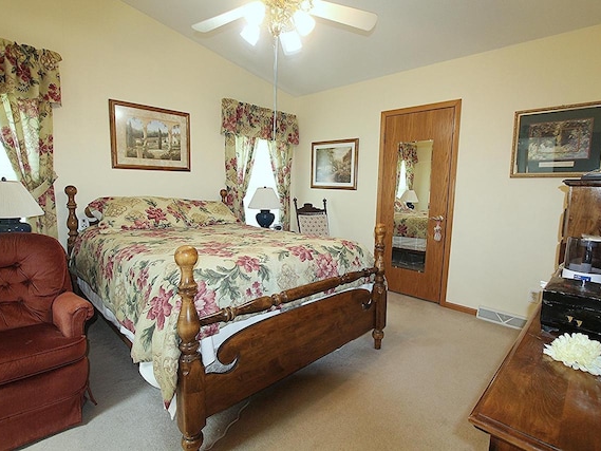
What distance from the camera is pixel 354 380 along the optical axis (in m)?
2.20

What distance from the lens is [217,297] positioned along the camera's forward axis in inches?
62.1

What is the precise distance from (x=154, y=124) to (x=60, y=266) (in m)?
2.07

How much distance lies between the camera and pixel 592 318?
1.10 m

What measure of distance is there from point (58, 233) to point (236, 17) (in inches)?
97.8

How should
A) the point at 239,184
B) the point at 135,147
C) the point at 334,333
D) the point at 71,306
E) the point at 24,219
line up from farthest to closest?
the point at 239,184 > the point at 135,147 > the point at 24,219 > the point at 334,333 > the point at 71,306

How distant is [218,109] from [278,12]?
2.23 m

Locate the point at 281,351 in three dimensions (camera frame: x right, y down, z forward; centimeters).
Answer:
(-10, 69, 183)

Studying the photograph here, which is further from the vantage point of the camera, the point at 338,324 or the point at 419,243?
the point at 419,243

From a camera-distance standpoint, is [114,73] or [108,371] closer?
[108,371]

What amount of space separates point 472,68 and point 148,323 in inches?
139

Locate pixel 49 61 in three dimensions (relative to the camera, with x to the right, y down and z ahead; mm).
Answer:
(-2099, -1367, 2782)

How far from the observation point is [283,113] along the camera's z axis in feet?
15.4

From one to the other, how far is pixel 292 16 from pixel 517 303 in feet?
10.2

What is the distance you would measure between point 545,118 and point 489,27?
2.96 feet

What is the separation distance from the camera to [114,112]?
3287 mm

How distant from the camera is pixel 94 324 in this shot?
9.78 feet

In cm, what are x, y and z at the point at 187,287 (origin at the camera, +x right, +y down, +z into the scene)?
(-47, 26, 137)

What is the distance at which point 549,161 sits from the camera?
2.89 meters

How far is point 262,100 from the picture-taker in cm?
451

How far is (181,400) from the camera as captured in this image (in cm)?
143

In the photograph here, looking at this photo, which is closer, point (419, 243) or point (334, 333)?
point (334, 333)

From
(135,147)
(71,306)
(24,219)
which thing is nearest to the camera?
(71,306)
